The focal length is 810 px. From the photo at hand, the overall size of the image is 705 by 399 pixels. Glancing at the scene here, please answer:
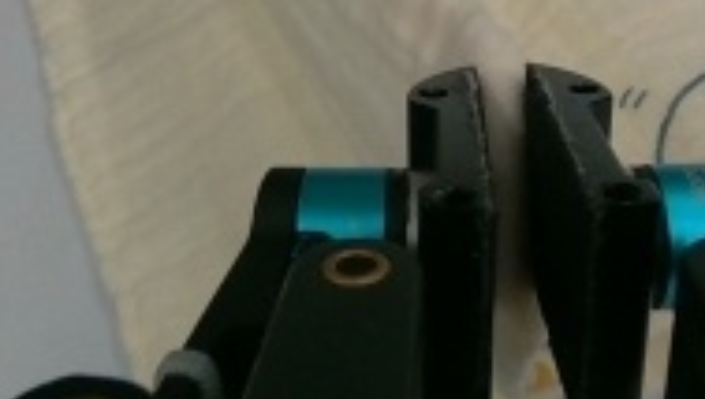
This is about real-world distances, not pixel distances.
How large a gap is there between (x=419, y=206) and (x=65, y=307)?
0.133 m

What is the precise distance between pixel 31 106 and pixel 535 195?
0.168 meters

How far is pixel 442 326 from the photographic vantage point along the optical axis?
7.9 centimetres

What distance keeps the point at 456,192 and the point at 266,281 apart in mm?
20

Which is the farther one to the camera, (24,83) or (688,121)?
(24,83)

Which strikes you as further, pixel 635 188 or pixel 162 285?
pixel 162 285

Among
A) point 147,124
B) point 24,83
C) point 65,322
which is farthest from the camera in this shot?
point 24,83

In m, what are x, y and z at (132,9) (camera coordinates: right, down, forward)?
(-0.063, -0.055, 0.233)

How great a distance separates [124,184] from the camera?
200 millimetres

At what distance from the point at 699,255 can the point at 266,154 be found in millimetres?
133

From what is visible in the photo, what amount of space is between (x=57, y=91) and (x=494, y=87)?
5.67 inches

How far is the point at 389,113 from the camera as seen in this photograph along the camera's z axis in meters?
0.174

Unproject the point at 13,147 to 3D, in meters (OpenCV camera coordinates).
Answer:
(-0.088, -0.014, 0.219)

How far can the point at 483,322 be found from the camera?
0.257 feet

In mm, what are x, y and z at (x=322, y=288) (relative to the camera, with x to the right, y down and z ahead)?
(-2, 7, 68)

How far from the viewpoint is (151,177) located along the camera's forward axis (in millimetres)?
199

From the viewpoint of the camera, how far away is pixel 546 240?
0.094m

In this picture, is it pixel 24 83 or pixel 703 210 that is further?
pixel 24 83

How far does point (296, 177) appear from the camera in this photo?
88mm

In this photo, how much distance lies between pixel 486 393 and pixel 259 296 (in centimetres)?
2.4

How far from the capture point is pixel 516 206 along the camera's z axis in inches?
4.14

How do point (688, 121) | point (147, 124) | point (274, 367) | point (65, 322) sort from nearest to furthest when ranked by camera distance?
point (274, 367) → point (688, 121) → point (65, 322) → point (147, 124)

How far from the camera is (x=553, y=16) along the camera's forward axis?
18.7 centimetres
